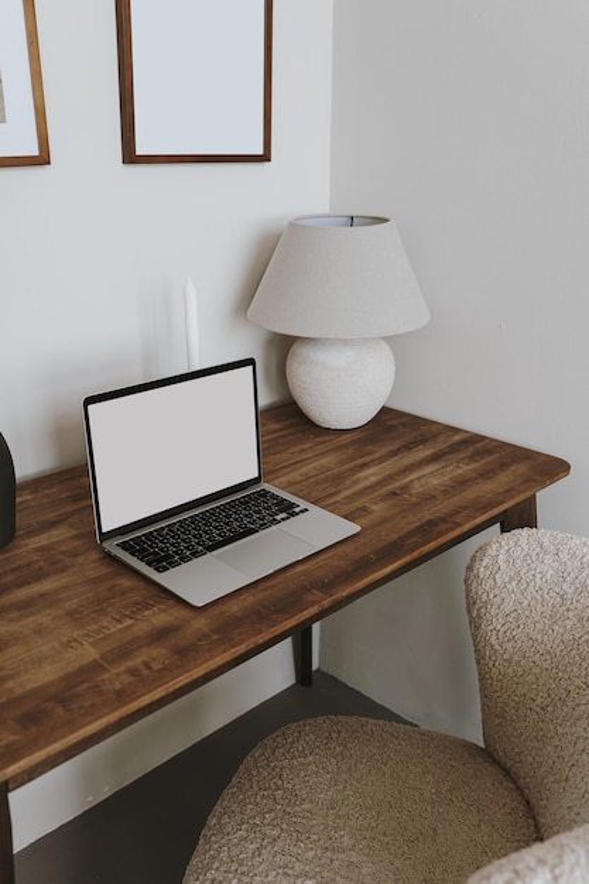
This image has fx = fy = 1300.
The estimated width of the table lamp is 36 cm.
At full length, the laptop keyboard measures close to 26 cm.
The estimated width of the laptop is 30 cm.
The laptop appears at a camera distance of 200 cm.
